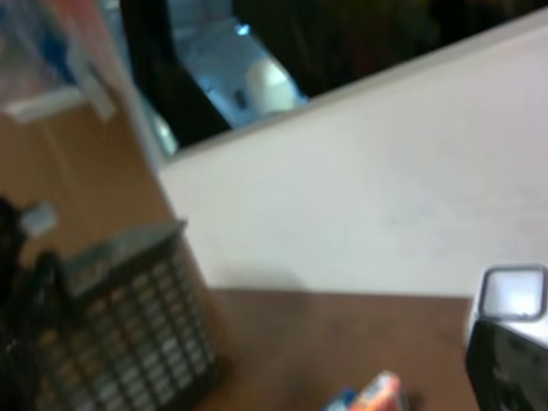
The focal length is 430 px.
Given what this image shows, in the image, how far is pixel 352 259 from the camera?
31.80 inches

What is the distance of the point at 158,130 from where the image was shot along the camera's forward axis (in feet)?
3.925

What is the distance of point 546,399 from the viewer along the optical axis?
74 millimetres

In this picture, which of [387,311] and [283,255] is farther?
[283,255]

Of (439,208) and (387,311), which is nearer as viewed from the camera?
(439,208)

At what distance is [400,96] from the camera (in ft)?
2.055

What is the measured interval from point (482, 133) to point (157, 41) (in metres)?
0.850

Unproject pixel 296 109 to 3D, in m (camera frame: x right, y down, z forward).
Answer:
(0.038, -0.171, 0.768)

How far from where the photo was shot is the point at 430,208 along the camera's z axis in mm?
666

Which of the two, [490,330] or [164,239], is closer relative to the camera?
[490,330]

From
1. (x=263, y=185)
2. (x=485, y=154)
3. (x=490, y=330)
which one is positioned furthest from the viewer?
(x=263, y=185)

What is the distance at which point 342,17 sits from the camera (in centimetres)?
77.2

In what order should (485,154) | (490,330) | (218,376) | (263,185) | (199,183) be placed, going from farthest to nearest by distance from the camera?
(199,183), (263,185), (218,376), (485,154), (490,330)

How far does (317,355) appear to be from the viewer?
68.5 centimetres

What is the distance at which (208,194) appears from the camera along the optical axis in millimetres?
1017

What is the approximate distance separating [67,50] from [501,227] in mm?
1051

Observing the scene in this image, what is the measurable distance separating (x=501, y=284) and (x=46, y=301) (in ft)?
1.686

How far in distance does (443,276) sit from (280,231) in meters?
0.332

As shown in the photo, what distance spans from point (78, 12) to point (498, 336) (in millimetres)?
1264

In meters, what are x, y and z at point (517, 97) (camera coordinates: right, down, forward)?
(0.292, -0.130, 0.536)

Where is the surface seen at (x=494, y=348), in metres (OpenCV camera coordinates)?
(0.043, 0.028, 0.087)

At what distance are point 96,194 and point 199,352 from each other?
0.549m

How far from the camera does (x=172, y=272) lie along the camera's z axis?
0.650m
